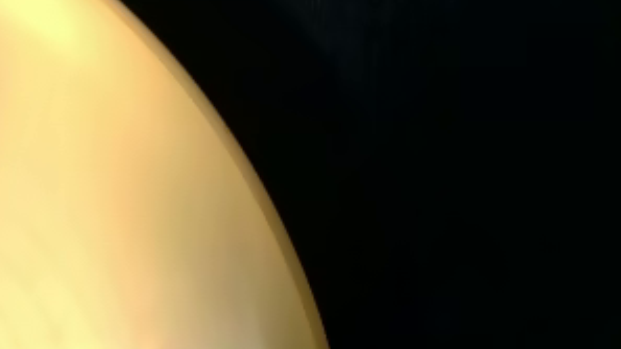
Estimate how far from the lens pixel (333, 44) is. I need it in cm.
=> 10.3 cm
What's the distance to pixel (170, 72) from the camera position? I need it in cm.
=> 10.4 cm
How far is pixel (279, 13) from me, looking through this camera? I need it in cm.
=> 10.4 cm
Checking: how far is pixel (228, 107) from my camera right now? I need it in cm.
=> 10.6 cm
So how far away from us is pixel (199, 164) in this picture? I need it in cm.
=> 10.5 cm
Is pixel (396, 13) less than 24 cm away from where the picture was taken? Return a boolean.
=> True
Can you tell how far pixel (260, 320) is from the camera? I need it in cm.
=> 10.2 cm
